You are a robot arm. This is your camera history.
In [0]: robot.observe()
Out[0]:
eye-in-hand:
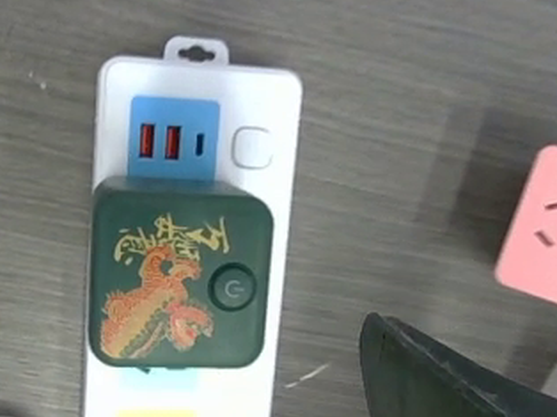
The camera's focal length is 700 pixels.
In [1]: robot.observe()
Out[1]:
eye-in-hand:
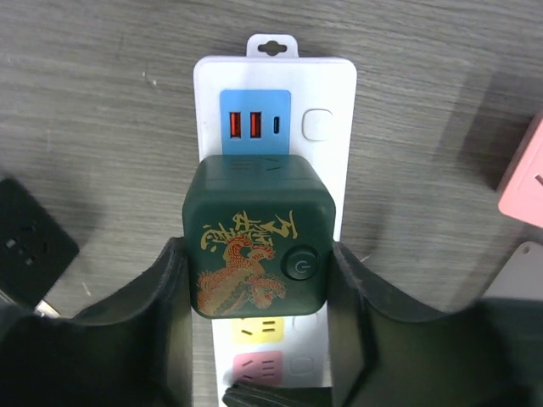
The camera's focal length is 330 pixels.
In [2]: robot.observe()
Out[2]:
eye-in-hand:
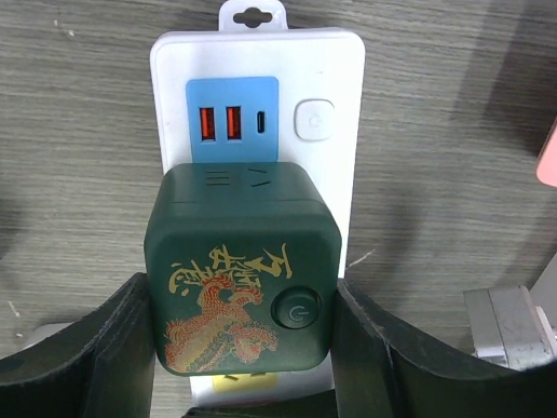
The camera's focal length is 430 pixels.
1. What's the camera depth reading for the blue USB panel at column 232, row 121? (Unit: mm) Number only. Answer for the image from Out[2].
155
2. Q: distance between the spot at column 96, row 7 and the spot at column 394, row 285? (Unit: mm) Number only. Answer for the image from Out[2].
204
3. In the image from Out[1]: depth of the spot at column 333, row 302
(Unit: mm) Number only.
125
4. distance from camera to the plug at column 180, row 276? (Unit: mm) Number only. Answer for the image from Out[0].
213
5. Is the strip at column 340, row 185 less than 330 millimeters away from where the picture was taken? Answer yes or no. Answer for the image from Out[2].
Yes
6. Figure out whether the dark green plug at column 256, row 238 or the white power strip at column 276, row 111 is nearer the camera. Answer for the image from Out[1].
dark green plug
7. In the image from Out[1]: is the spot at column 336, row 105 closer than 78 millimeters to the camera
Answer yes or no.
No
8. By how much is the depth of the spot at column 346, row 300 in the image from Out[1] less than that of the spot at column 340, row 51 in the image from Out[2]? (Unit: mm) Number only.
45
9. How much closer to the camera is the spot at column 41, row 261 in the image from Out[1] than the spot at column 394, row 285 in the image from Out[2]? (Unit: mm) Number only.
71
